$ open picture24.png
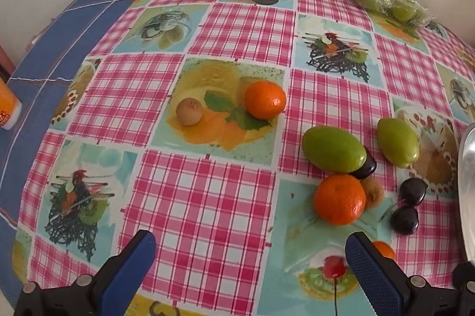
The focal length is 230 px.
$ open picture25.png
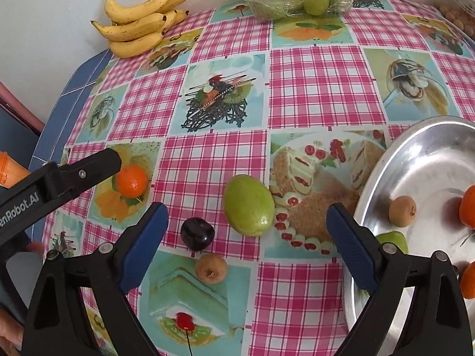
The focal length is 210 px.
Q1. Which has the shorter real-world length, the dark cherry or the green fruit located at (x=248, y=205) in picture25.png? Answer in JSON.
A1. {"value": "dark cherry"}

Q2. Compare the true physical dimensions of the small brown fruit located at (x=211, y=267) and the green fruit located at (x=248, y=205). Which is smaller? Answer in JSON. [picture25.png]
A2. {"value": "small brown fruit"}

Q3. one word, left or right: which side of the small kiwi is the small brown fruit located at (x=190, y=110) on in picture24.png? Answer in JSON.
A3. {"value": "left"}

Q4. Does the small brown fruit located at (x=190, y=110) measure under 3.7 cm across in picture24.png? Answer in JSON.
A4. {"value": true}

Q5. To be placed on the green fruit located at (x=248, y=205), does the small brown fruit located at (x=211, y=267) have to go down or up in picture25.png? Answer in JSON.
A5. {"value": "up"}

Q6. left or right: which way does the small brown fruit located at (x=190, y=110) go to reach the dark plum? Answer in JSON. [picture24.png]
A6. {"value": "right"}

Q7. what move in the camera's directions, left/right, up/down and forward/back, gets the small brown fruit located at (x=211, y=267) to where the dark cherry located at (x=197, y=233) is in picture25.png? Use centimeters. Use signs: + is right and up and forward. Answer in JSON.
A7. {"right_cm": -1.2, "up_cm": 2.2, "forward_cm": 1.5}

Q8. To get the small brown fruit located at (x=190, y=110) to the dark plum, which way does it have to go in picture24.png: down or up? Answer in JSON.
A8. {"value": "down"}

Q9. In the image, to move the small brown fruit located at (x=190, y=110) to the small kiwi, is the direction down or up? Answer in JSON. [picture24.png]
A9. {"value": "down"}

